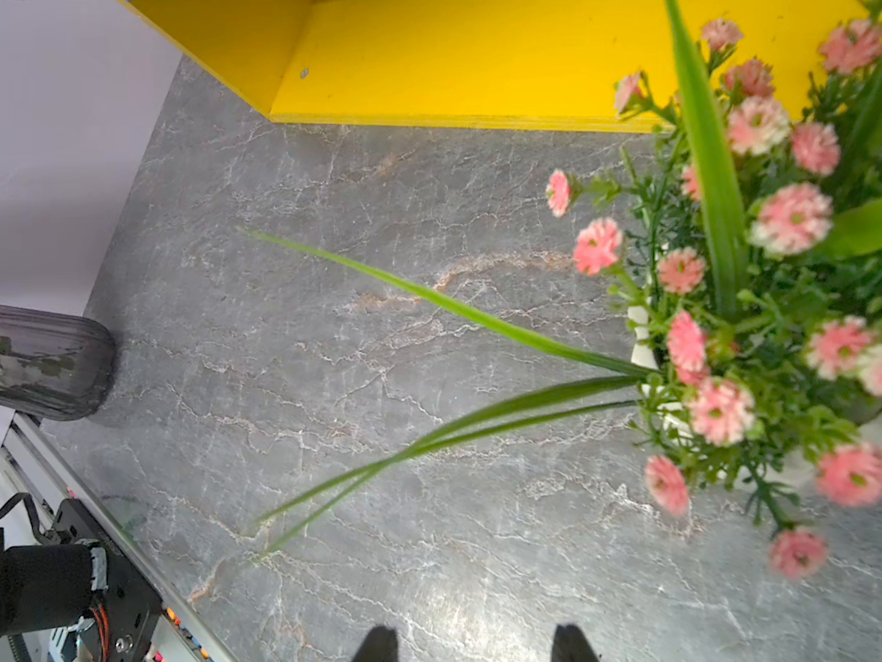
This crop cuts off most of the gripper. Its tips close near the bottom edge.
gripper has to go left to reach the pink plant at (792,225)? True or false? false
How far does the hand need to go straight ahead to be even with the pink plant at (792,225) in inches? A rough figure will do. 1 in
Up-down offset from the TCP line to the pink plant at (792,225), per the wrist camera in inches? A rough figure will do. 3 in up
